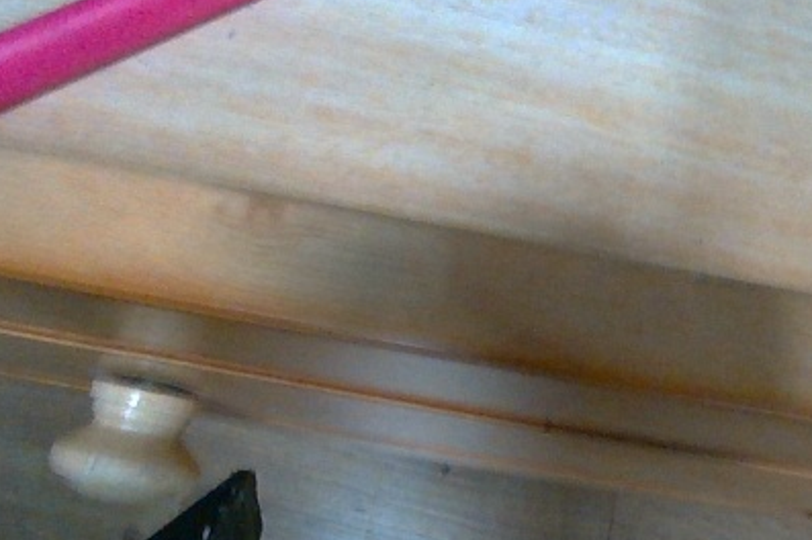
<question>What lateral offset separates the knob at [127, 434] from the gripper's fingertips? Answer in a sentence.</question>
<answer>Centering the tool tip on the knob at [127, 434] calls for a sideways translation of 7.5 cm to the left.</answer>
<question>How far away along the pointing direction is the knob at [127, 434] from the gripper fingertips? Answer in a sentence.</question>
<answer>The forward distance from the fingertips along the gripper's pointing direction to the knob at [127, 434] is 3.4 cm.</answer>
